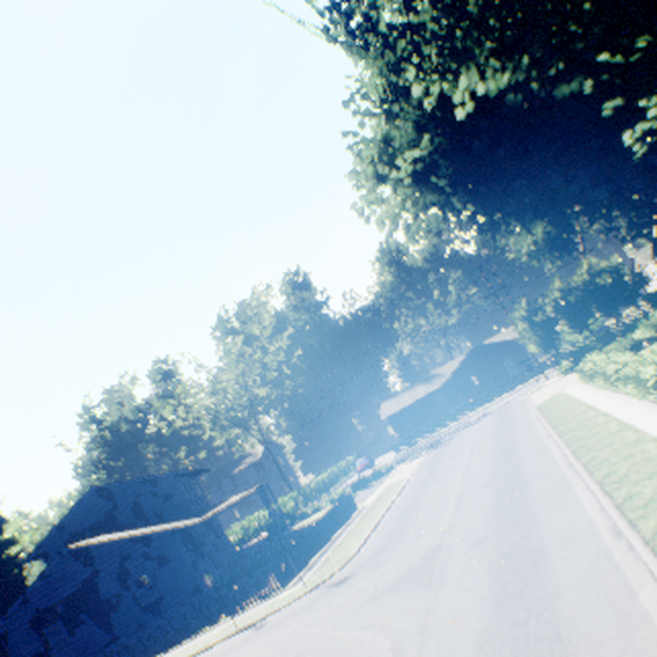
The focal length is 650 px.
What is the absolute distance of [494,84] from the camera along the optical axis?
1720 cm

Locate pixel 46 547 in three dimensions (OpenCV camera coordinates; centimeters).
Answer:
(-1926, 1509, 4340)

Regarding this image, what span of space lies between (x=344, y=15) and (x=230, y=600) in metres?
22.3

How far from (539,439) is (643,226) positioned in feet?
31.2

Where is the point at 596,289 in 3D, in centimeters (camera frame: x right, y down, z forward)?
(2166, -286, 5344)

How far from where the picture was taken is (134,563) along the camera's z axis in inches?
1345

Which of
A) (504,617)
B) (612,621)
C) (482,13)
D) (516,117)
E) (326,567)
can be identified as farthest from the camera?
(326,567)

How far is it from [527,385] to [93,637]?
4734cm

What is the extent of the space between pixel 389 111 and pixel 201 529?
31734 millimetres

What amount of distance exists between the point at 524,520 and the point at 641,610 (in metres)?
7.82

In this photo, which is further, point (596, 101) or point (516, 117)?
point (516, 117)

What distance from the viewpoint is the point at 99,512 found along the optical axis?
145ft

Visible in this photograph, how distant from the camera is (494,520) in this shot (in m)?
18.0

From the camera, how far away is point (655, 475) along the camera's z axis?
1362 cm

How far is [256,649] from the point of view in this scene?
60.9 ft

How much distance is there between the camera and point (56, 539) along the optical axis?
143ft

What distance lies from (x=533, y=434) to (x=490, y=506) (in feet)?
36.3

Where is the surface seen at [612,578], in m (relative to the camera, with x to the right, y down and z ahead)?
(4.53, 4.01, 10.10)

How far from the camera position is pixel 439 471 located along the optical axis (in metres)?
36.5

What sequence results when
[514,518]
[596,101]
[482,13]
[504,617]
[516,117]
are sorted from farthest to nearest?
[516,117]
[596,101]
[514,518]
[482,13]
[504,617]

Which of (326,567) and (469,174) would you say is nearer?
(469,174)

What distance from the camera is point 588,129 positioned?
59.7 feet

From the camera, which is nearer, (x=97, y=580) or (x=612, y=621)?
(x=612, y=621)
